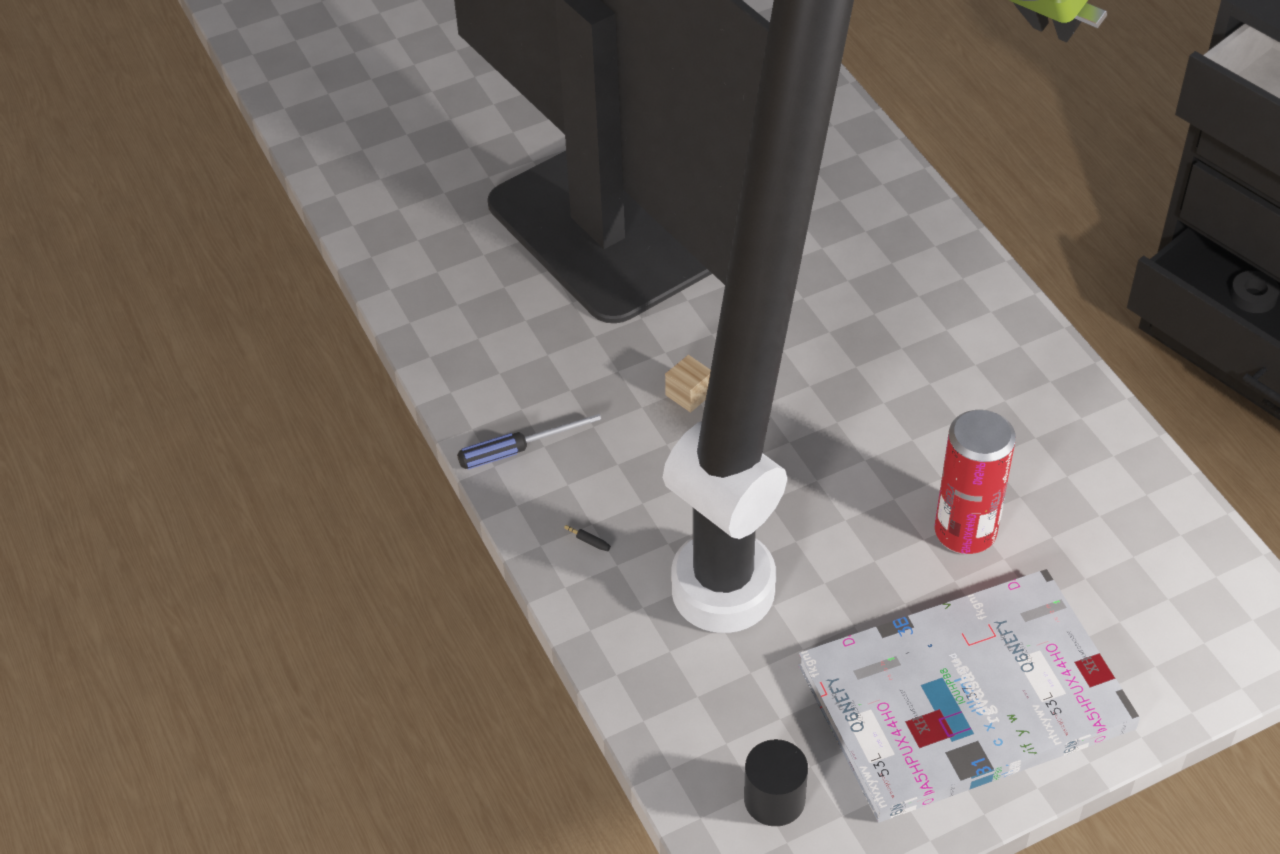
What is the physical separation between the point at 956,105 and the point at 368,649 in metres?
1.374

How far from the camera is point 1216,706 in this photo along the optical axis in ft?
5.132

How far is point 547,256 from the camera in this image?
1.883m

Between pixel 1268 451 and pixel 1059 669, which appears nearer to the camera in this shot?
pixel 1059 669

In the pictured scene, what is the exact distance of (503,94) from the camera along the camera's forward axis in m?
2.047

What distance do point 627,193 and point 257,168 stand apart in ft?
4.975

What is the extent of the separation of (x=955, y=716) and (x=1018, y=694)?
5.5 centimetres

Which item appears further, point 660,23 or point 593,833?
point 593,833

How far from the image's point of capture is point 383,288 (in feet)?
6.154

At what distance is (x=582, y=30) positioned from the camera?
1698 mm

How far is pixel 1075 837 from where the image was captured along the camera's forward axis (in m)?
2.425

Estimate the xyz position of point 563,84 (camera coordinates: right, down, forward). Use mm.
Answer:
(-69, -308, 1783)

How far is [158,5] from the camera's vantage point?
3493mm

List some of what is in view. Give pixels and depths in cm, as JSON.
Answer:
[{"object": "block", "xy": [687, 383], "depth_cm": 175.1}, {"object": "can", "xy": [974, 481], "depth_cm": 158.2}]

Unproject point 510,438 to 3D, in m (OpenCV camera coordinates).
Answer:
(-0.113, 0.010, 1.732)

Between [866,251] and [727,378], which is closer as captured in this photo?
[727,378]

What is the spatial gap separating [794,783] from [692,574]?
21.4cm

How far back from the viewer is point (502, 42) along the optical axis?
191.8 centimetres
